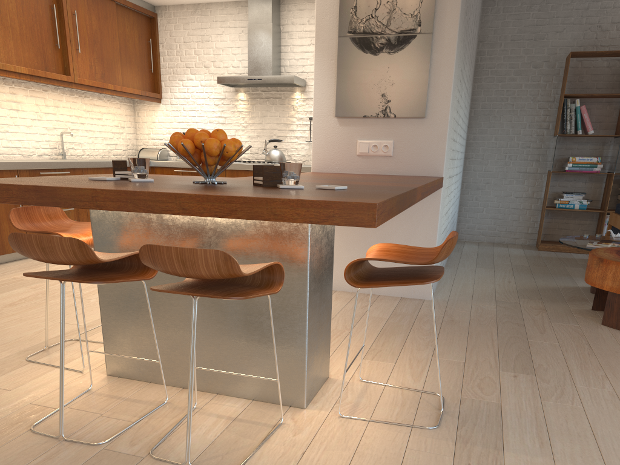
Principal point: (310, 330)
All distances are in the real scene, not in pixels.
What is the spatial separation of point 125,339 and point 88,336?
76 centimetres

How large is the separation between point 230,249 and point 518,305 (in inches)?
104

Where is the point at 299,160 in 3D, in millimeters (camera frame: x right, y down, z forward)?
(-137, -2202, 6833)

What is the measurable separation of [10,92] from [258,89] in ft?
9.23

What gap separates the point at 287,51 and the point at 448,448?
5.97 m

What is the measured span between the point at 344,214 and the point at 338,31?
109 inches

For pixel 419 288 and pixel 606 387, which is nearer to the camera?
pixel 606 387

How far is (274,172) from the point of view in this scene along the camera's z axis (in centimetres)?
214

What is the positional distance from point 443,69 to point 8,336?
10.7 feet

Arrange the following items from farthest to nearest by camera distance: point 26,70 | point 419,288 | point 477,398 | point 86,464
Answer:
point 26,70
point 419,288
point 477,398
point 86,464

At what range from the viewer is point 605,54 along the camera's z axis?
19.1 feet

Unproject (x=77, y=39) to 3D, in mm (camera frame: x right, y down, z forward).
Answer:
(-2488, -3119, 5642)

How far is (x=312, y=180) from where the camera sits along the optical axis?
110 inches

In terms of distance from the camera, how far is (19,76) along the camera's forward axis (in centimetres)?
500

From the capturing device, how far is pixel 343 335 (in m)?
3.24

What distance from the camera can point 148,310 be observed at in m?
2.39

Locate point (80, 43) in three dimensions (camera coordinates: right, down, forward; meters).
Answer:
(-2.48, -3.09, 5.69)

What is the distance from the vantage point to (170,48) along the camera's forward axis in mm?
6918

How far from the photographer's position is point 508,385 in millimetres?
2582

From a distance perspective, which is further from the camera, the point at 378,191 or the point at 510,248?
the point at 510,248

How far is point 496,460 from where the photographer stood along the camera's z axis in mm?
1937

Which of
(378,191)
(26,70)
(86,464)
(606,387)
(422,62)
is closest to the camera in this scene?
(86,464)
